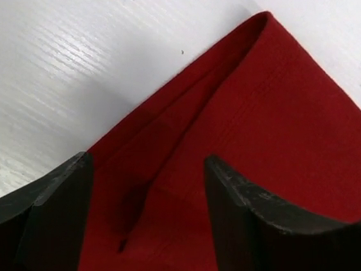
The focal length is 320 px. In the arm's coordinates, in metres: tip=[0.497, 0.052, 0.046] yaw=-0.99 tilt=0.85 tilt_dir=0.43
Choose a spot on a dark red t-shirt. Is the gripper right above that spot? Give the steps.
Dark red t-shirt: at (282, 111)
Going straight down, the gripper lands at: (143, 152)
Offset right in the image ~ 0.079 m
Offset up in the image ~ 0.020 m
Image right, in the arm's axes = (cos(yaw), sin(yaw)) = (cos(-0.99), sin(-0.99)) = (0.549, -0.836)
Image up, in the arm's axes = (-sin(yaw), cos(yaw)) = (0.836, 0.549)
Move = offset right * image right + offset up * image up = 0.079 * (0.549, -0.836) + 0.020 * (0.836, 0.549) = (0.060, -0.055) m
Goal = tip + move = (0.497, 0.052) + (0.060, -0.055) = (0.557, -0.003) m
Length of the move = sqrt(0.060**2 + (-0.055)**2) = 0.081 m
Lined up (within 0.02 m)? 0.081 >= 0.02, so no
